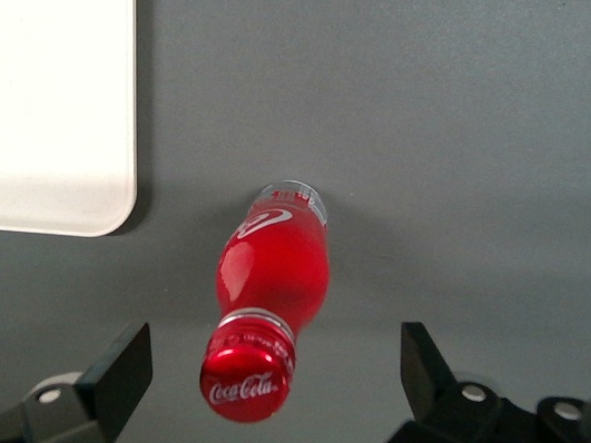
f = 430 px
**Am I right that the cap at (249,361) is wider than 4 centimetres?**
No.

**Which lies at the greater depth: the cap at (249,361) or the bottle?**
The bottle.

